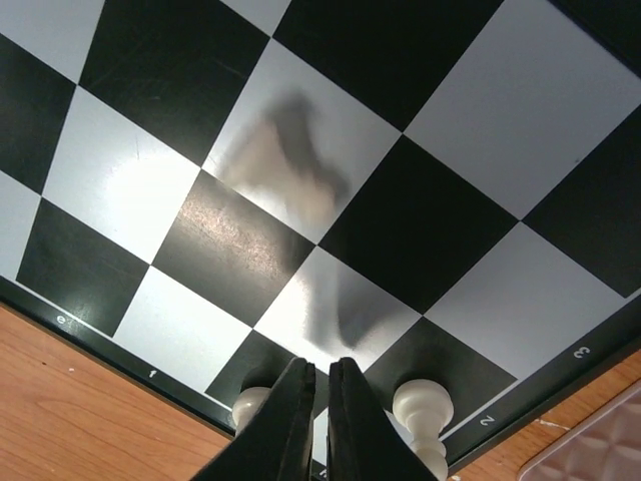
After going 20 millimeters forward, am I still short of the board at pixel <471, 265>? no
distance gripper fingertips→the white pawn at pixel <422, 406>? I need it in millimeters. 27 millimeters
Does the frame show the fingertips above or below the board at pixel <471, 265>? below
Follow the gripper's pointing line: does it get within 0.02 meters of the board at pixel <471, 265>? no
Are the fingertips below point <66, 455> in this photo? no
